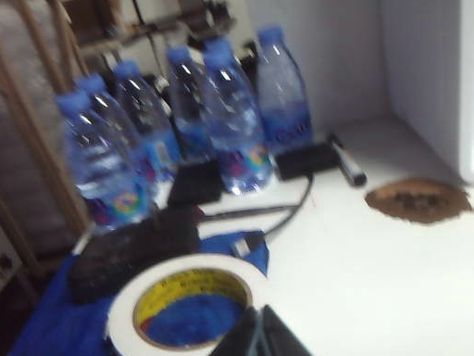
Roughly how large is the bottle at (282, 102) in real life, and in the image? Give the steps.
True span: about 15.9 cm
Edges: (268, 26), (292, 150)
Span in pixels = sqrt((292 - 268)^2 + (150 - 26)^2) = 126 px
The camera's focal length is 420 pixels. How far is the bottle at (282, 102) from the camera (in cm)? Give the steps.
Depth = focal length * true span / span in pixels = 420 * 15.9 / 126 = 53.0 cm
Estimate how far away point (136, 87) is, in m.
0.576
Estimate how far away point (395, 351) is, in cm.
29.0
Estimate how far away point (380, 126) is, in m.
0.605
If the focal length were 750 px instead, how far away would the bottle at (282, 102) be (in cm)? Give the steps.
Depth = focal length * true span / span in pixels = 750 * 15.9 / 126 = 94.6 cm
